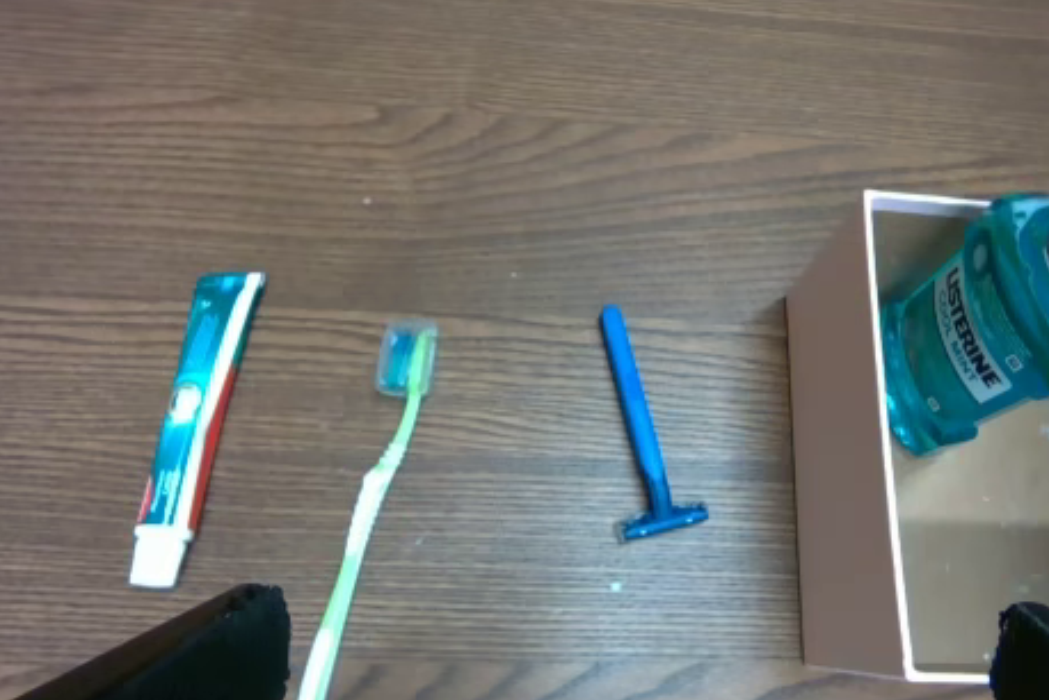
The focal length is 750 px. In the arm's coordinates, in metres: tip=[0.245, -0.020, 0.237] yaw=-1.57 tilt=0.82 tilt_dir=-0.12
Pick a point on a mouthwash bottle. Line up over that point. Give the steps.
Mouthwash bottle: at (1004, 337)
Where the gripper would land: (556, 639)
Gap right in the image: about 0.150 m
Gap up in the image: about 0.102 m
Image right, in the arm's axes = (cos(yaw), sin(yaw)) = (cos(-1.57), sin(-1.57)) = (0.001, -1.000)
Image up, in the arm's axes = (-sin(yaw), cos(yaw)) = (1.000, 0.001)
Move = gap right * image right + gap up * image up = 0.150 * (0.001, -1.000) + 0.102 * (1.000, 0.001) = (0.102, -0.150) m
Target = tip + move = (0.245, -0.020) + (0.102, -0.150) = (0.347, -0.170) m
Length of the move = sqrt(0.102^2 + (-0.150)^2) = 0.181 m
Lined up to begin with (within 0.02 m)? 0.181 >= 0.02, so no
